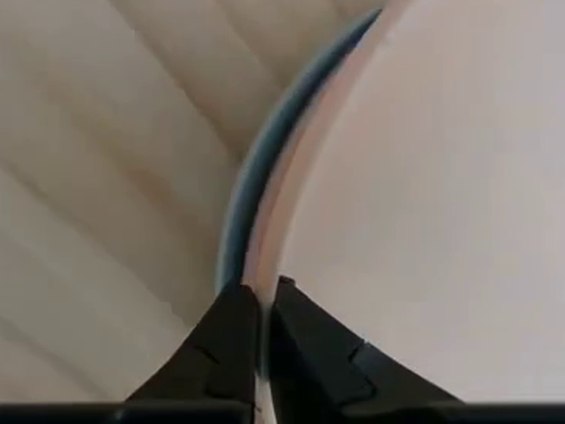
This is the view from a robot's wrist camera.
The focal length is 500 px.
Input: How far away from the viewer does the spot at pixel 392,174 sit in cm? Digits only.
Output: 12.0
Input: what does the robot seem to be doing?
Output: gripping a round dish by its rim
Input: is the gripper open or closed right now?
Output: it looks nearly closed, with its dark fingers on either side of a pale rim.
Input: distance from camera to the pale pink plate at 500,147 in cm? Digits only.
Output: 13.2
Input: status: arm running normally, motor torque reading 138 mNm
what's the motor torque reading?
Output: the motor torque reading is 138 mNm.
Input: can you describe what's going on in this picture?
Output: two dark gripper fingers are at the edge of a big, smooth, pale pink round object that looks like a plate or a shallow dish. a blue-grey curved rim peeks out from behind it, and it all sits above a light wood-grain surface.
